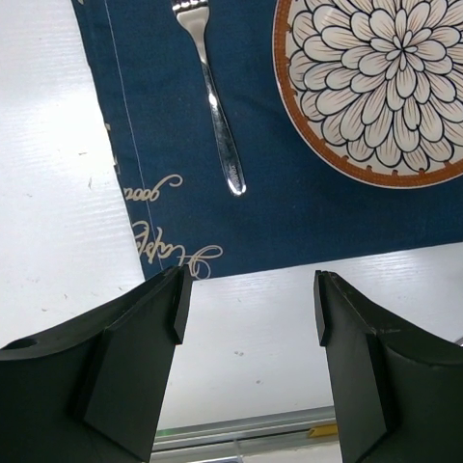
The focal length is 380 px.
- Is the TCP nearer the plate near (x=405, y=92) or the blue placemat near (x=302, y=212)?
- the blue placemat
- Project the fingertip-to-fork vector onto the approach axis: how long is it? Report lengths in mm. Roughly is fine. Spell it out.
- two hundred twenty-four millimetres
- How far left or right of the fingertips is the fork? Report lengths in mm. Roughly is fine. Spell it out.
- left: fifty-one millimetres
